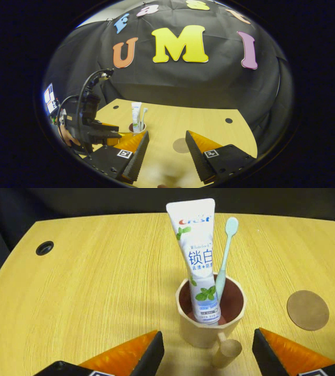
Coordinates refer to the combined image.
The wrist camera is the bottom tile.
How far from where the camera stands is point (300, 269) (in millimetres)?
311

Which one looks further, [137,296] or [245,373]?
[137,296]

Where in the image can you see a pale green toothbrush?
(226, 249)

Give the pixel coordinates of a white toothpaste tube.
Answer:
(196, 254)

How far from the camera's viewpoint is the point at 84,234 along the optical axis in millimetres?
436

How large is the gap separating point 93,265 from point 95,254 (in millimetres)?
35

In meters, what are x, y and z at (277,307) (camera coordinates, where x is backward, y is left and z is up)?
(-0.265, -0.176, -0.053)

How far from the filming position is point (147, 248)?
0.39 meters

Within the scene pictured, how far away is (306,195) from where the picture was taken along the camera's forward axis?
0.37 metres

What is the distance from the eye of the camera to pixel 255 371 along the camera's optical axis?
207 mm

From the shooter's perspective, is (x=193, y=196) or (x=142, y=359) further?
(x=193, y=196)

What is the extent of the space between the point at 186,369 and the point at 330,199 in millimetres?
653

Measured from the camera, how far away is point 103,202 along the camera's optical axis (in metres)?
0.45

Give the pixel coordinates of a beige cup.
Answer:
(208, 323)

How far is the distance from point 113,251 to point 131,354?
311mm

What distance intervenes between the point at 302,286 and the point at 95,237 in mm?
470

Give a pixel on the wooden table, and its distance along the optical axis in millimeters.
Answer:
(83, 289), 324 millimeters

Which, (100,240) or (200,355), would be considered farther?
(100,240)

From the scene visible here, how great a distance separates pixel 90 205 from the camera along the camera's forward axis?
0.46 metres

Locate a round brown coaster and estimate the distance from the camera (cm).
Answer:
(307, 309), 25.1 cm

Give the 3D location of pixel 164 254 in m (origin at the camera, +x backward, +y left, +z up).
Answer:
(-0.374, 0.006, 0.064)

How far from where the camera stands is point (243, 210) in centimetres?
44.4
